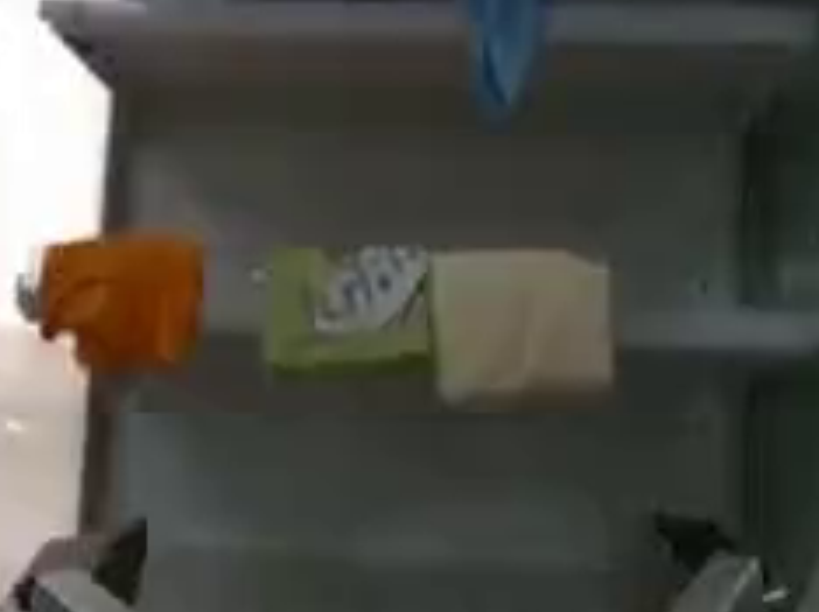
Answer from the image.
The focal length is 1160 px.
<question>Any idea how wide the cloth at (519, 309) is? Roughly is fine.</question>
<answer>0.2 meters</answer>
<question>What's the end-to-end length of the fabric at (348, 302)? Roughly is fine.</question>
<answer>0.2 meters</answer>
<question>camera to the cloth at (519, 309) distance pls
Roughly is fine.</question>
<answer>1.3 meters</answer>
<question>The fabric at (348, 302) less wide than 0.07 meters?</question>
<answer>nope</answer>
